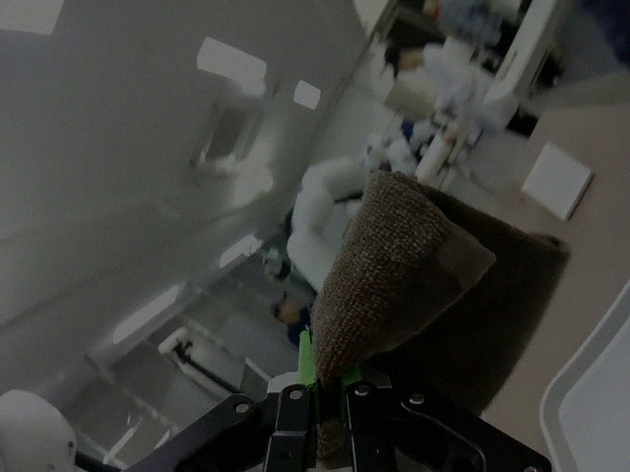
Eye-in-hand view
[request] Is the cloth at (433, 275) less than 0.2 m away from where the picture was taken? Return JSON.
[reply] {"result": true}
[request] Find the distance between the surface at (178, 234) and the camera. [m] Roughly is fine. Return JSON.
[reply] {"result_m": 3.1}
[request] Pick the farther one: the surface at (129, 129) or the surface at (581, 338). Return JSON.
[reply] {"result": "surface at (129, 129)"}
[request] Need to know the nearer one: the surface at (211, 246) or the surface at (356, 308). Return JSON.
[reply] {"result": "surface at (356, 308)"}
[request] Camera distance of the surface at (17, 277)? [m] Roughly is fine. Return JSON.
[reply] {"result_m": 1.5}
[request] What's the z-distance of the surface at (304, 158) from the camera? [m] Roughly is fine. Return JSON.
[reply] {"result_m": 5.4}
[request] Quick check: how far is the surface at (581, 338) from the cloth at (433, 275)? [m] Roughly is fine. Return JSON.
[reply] {"result_m": 0.4}
